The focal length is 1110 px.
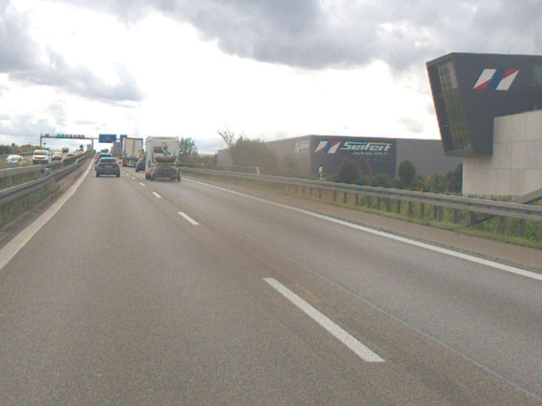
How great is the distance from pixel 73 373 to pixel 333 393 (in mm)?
1840

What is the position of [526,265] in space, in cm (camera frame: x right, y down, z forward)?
(389, 90, 1766)

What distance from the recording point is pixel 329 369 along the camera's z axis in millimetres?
8431

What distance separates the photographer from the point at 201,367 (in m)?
8.22

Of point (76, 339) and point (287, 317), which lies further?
point (287, 317)

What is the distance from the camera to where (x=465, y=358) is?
898cm

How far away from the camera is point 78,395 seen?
7164 mm

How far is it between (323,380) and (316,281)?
6.49 m

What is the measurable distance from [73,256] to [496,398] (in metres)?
10.6

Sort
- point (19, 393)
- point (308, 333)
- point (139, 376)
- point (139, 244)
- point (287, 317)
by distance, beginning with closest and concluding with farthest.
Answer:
point (19, 393) < point (139, 376) < point (308, 333) < point (287, 317) < point (139, 244)

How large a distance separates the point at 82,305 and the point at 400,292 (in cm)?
408

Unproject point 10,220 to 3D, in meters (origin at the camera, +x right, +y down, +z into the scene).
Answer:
(-6.06, 0.40, 25.53)

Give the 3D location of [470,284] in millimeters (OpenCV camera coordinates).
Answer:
(2509, 982, 14602)

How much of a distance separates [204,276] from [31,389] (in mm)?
7410

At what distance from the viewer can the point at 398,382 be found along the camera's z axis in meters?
7.93

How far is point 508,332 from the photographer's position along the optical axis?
10.5 metres

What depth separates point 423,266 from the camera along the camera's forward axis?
16945 millimetres

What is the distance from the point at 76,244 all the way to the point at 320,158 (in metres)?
29.0

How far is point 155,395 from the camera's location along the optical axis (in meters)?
7.27

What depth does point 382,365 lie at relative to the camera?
28.4 ft

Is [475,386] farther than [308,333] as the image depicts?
No

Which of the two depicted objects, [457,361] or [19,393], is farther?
[457,361]

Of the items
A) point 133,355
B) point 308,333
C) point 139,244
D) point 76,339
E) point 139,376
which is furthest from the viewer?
point 139,244
